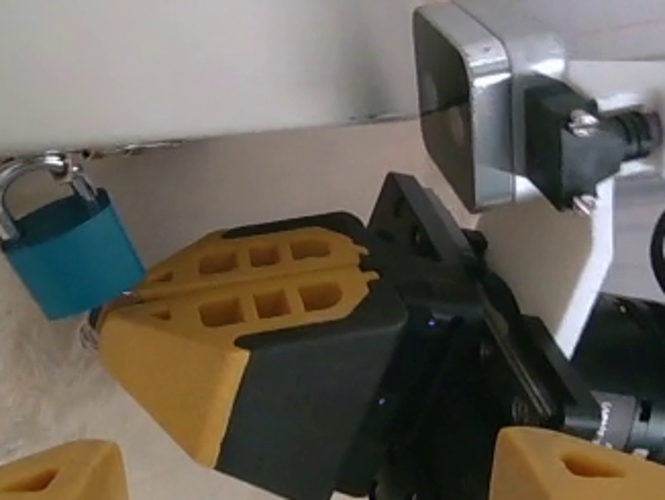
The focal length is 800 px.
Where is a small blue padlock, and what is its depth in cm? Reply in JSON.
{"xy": [70, 250], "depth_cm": 16.6}
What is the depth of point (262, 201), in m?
0.31
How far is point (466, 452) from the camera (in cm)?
18.1
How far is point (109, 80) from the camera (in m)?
0.13
